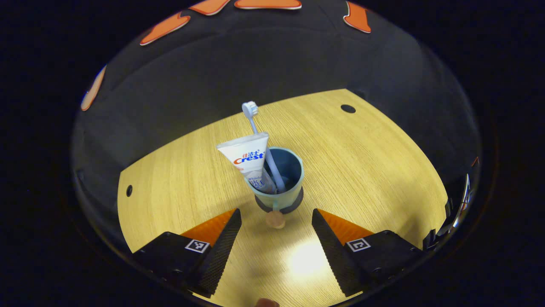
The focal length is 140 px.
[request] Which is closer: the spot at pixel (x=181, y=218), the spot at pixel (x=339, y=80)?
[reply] the spot at pixel (x=181, y=218)
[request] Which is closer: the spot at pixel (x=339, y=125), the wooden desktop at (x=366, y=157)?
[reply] the wooden desktop at (x=366, y=157)
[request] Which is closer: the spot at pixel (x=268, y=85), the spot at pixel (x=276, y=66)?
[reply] the spot at pixel (x=276, y=66)
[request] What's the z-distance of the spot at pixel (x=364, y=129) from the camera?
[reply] approximately 332 mm
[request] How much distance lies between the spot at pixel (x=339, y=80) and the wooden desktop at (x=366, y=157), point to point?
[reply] approximately 378 mm
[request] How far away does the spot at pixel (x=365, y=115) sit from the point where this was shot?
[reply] approximately 369 mm
